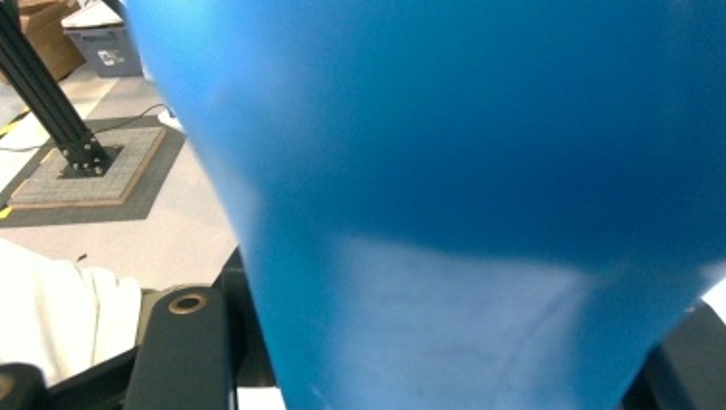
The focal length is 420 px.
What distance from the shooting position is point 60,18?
1.998m

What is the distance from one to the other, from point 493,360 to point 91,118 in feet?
6.760

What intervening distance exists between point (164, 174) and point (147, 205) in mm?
149

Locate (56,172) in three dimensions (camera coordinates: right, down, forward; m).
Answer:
(-1.079, -0.116, 1.470)

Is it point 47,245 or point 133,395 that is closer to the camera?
point 133,395

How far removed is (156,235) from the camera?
1.228m

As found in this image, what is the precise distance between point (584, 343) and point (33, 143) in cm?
210.0

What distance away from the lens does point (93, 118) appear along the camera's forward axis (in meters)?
1.729

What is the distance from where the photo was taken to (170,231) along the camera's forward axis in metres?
1.236

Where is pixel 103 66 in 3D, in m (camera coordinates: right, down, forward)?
(-1.229, -0.657, 1.971)

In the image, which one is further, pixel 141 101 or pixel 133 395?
pixel 141 101

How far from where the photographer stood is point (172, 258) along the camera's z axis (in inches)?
45.57

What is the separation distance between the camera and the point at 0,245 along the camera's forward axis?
1.204 feet

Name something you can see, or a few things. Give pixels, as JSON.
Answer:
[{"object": "blue wall", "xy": [461, 166]}]

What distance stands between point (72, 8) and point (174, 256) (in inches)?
67.02

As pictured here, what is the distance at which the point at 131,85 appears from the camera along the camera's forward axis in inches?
75.09

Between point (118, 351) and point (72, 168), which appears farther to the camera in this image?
point (72, 168)

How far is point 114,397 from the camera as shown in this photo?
6.7 centimetres
